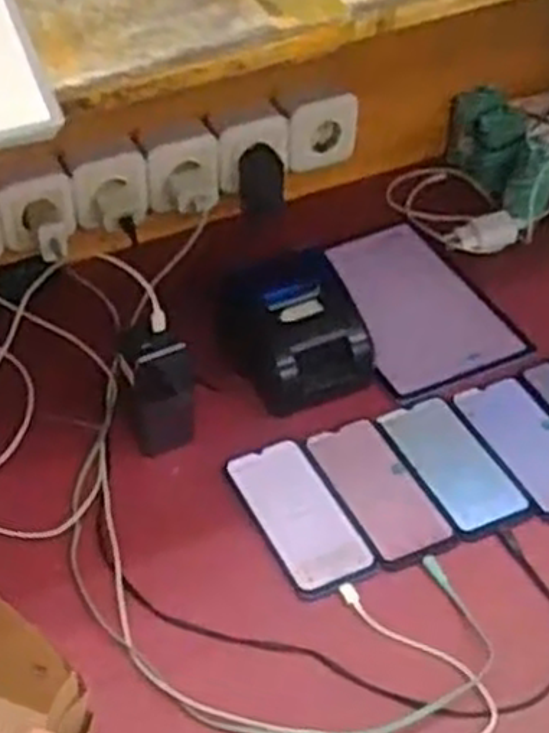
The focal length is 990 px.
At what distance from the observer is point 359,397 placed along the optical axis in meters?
1.002

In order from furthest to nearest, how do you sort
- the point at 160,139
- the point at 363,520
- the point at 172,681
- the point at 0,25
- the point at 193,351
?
the point at 160,139
the point at 193,351
the point at 363,520
the point at 172,681
the point at 0,25

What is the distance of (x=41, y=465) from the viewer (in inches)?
37.77

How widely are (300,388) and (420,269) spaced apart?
10.12 inches

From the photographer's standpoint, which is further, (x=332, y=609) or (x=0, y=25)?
(x=332, y=609)

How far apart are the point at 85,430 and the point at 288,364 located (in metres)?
0.215

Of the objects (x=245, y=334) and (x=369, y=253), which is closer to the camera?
(x=245, y=334)

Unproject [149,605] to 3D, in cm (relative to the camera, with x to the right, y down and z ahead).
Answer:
(-10.8, 20.7, 83.4)

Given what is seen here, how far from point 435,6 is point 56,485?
527 mm

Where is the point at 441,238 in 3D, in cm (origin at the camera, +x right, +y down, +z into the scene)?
(18.9, -14.3, 120.4)

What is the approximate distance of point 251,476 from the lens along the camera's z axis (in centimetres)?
93.6

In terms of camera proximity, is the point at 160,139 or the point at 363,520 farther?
the point at 160,139

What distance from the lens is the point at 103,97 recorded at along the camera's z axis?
0.616 meters

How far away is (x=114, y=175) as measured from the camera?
1.089m

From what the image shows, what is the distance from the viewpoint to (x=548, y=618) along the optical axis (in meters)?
0.829

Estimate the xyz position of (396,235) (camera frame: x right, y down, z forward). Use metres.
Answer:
(0.140, -0.148, 1.214)

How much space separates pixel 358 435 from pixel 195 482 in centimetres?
16.5

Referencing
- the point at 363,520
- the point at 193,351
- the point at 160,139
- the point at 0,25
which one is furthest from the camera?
the point at 160,139

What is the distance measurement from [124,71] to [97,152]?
46.4cm

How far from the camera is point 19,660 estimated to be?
565 millimetres

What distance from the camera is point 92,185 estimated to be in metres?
1.081

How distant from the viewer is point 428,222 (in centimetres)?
122.2

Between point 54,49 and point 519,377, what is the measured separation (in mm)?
586
